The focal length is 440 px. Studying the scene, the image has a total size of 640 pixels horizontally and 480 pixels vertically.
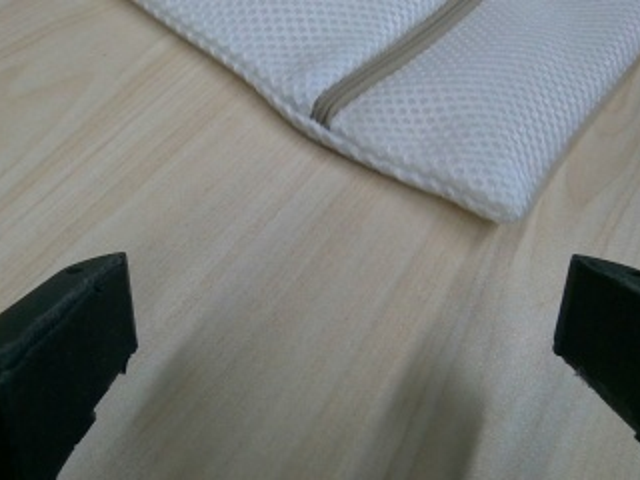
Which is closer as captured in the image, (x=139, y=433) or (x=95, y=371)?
(x=95, y=371)

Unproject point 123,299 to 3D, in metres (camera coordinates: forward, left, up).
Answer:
(0.081, 0.038, -0.011)

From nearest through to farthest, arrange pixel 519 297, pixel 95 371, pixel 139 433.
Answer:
pixel 95 371
pixel 139 433
pixel 519 297

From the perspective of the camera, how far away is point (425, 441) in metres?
0.108

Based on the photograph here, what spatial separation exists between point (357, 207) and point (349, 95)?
47 millimetres

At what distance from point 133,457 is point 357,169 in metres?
0.104

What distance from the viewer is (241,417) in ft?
0.348

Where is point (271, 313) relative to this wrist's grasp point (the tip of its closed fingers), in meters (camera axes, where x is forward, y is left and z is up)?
(0.006, 0.019, -0.013)

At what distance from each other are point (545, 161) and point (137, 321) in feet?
0.464

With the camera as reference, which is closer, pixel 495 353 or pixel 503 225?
pixel 495 353

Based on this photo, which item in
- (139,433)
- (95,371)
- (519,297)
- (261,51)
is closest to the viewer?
(95,371)

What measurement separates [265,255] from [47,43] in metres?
0.121

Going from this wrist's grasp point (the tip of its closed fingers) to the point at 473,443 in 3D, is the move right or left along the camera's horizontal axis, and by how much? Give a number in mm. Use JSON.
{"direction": "right", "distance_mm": 32}

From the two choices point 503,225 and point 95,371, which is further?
point 503,225

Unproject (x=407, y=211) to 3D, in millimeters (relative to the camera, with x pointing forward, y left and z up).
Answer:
(140, -28, 9)

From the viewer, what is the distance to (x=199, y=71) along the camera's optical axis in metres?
0.160

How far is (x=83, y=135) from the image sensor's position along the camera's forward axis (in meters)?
0.141

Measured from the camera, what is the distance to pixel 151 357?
0.110 m

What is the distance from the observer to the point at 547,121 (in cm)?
15.9

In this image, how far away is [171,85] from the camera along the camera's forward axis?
15.6 centimetres

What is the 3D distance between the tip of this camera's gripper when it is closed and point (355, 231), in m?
0.024

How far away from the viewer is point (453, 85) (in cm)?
16.3

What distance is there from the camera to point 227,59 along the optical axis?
0.526 ft

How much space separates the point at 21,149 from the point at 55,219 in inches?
1.21

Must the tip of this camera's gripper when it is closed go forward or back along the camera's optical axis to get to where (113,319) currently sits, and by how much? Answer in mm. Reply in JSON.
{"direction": "back", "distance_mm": 36}

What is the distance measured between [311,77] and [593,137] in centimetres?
10.8

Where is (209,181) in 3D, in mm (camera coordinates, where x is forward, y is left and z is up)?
(138, 36, 19)
